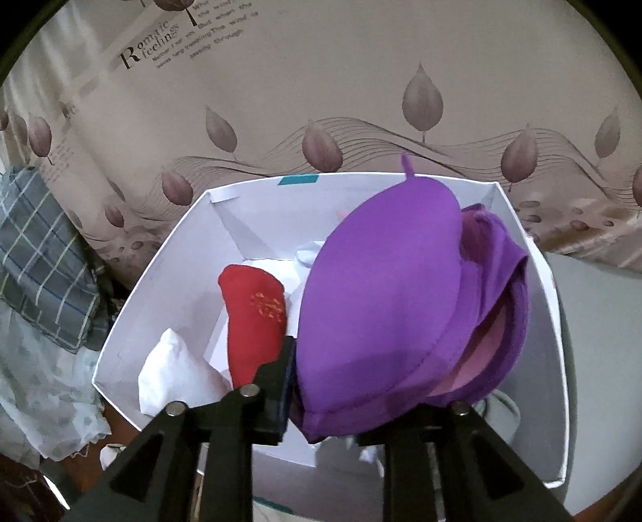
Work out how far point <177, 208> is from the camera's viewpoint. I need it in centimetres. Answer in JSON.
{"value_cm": 42.8}

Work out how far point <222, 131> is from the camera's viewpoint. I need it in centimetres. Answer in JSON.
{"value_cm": 30.6}

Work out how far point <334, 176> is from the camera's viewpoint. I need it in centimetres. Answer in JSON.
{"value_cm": 19.7}

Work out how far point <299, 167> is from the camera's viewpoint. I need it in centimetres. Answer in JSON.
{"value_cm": 35.7}

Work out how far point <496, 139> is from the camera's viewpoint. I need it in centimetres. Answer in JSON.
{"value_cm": 21.4}

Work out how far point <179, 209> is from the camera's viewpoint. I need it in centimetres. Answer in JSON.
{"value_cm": 43.0}

